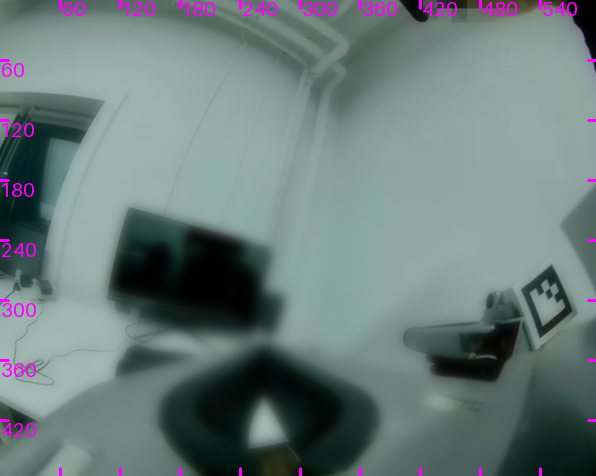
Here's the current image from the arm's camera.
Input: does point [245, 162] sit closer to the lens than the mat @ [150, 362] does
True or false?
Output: false
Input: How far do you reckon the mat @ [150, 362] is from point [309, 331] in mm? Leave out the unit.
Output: 914
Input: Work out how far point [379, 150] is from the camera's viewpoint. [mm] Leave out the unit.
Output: 1099
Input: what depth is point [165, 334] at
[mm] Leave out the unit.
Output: 553
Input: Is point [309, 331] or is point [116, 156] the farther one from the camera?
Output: point [309, 331]
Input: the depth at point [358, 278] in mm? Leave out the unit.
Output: 963
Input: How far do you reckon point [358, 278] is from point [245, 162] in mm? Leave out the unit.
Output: 916
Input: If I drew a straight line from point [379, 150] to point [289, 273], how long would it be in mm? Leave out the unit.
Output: 962
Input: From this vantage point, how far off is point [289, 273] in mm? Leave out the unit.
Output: 1034
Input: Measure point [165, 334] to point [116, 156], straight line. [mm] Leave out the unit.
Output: 912
